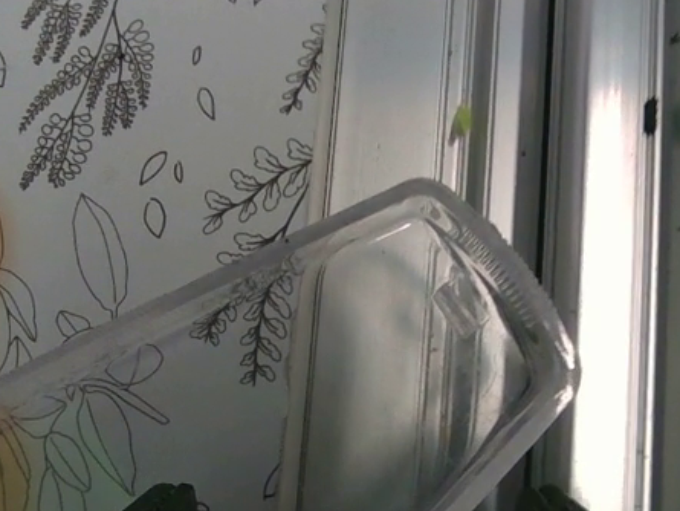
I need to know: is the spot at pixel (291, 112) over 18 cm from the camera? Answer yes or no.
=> No.
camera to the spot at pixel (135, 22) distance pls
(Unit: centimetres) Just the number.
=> 11.8
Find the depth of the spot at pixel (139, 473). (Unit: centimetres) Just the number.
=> 10.5
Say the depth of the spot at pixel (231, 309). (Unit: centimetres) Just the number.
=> 10.8
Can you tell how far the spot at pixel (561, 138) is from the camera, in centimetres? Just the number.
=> 10.9
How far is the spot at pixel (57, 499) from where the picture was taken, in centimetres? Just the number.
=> 10.6
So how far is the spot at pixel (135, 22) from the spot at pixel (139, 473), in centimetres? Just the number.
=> 7.7
